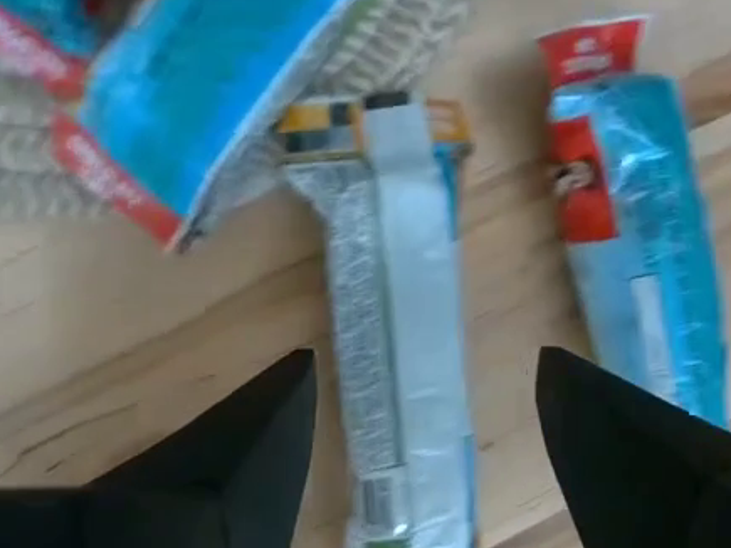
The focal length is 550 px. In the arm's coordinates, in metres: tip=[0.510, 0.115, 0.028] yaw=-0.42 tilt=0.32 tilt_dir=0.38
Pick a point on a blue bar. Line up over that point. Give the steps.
Blue bar: pixel (642, 239)
Going straight down, the gripper lands at: (413, 357)
Offset right in the image ≈ 0.052 m
Offset up in the image ≈ 0.025 m
Image right, in the arm's axes = (cos(yaw), sin(yaw)) = (cos(-0.42), sin(-0.42)) = (0.913, -0.408)
Image up, in the arm's axes = (-sin(yaw), cos(yaw)) = (0.408, 0.913)
Move = offset right × image right + offset up × image up = 0.052 × (0.913, -0.408) + 0.025 × (0.408, 0.913) = (0.058, 0.002) m
Target = tip + move = (0.510, 0.115) + (0.058, 0.002) = (0.568, 0.117) m
Length of the move = √(0.058² + 0.002²) = 0.058 m
Lined up already (within 0.02 m)? 0.058 ≥ 0.02, so no
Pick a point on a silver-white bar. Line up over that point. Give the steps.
Silver-white bar: pixel (397, 335)
Going straight down, the gripper lands at: (413, 357)
Offset right in the image ≈ -0.004 m
Offset up in the image ≈ 0.006 m
Image right, in the arm's axes = (cos(yaw), sin(yaw)) = (cos(-0.42), sin(-0.42)) = (0.913, -0.408)
Image up, in the arm's axes = (-sin(yaw), cos(yaw)) = (0.408, 0.913)
Move = offset right × image right + offset up × image up = -0.004 × (0.913, -0.408) + 0.006 × (0.408, 0.913) = (-0.001, 0.007) m
Target = tip + move = (0.510, 0.115) + (-0.001, 0.007) = (0.509, 0.122) m
Length of the move = √((-0.001)² + 0.007²) = 0.007 m
Lined up already (within 0.02 m)? 0.007 < 0.02, so yes
